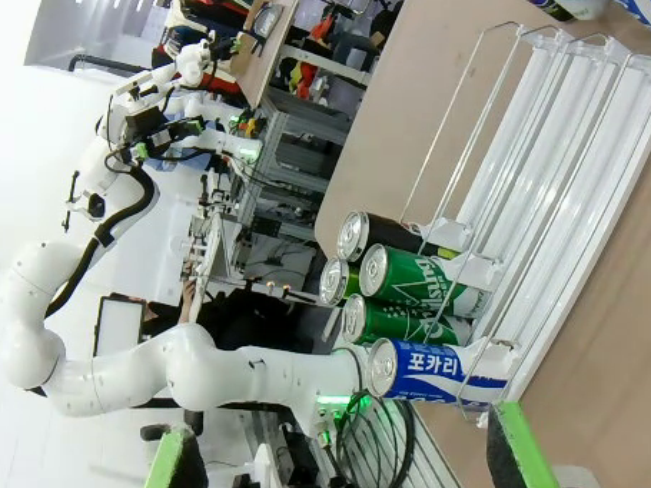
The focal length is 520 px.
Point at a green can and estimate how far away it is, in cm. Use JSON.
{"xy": [398, 278], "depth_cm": 48.4}
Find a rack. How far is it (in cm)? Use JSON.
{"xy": [575, 129], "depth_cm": 47.7}
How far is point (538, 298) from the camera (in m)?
0.48
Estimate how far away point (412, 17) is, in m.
0.88
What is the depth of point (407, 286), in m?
0.49
